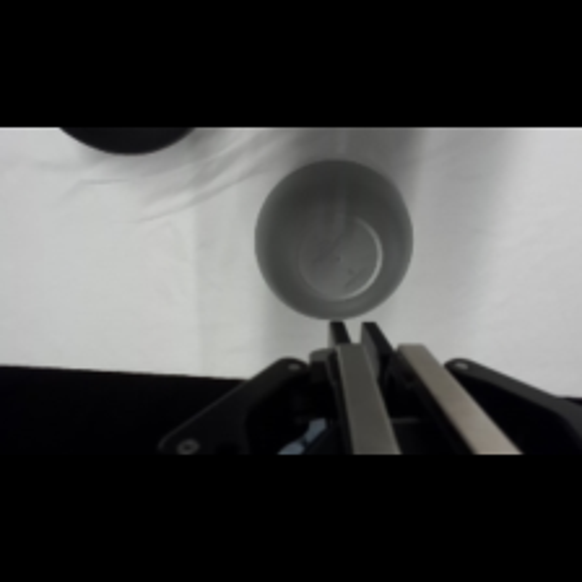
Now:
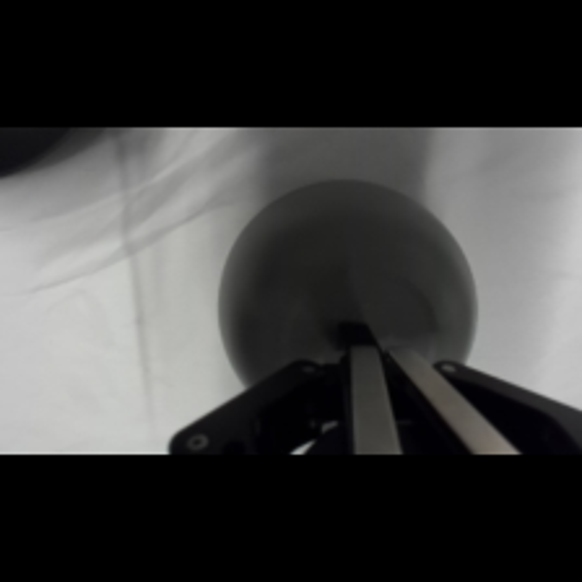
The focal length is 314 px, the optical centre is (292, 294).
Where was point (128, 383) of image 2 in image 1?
[193, 286]
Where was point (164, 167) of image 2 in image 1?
[226, 146]
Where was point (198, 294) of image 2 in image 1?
[242, 230]
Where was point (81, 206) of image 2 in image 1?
[173, 169]
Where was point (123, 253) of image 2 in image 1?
[196, 200]
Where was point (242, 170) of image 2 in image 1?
[275, 150]
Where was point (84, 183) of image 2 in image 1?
[176, 154]
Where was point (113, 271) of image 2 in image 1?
[189, 212]
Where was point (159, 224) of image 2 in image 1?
[220, 183]
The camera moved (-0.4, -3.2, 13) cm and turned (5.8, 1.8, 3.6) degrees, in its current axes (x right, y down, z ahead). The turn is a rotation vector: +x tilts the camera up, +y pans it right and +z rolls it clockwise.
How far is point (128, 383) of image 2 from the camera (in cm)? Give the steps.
In image 1: (193, 286)
Lens distortion: small
With the camera's turn undone = (193, 286) rotated by (-5.8, -1.8, -3.6) degrees = (182, 325)
Shift in y = 325 - 383 = -58 px
Pixels from centre = 325 - 294 = 31 px
Depth = (focal length * move down - pixels from centre * move ahead) / shift = (314 * (-3.2) - 31 * 13) / (-58) = (-1004.8 - 403) / (-58) = -1407.8 / (-58) = 24.3 cm
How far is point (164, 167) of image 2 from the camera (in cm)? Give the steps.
In image 1: (226, 146)
Lens distortion: small
With the camera's turn undone = (226, 146) rotated by (-5.8, -1.8, -3.6) degrees = (211, 187)
Shift in x = 211 - 164 = 47 px
Pixels from centre = 211 - 292 = -81 px
Depth = (focal length * move right - pixels from centre * move ahead) / shift = (314 * (-0.4) - (-81) * 13) / 47 = (-125.6 - (-1053)) / 47 = 927.4 / 47 = 19.7 cm
